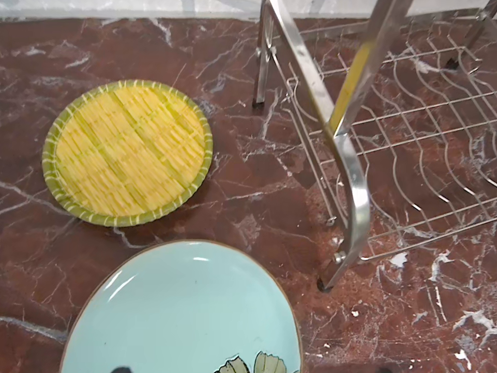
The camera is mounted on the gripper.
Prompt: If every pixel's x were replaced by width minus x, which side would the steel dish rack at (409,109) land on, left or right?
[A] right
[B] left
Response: [B]

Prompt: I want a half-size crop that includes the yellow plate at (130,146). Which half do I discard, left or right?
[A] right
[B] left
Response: [A]

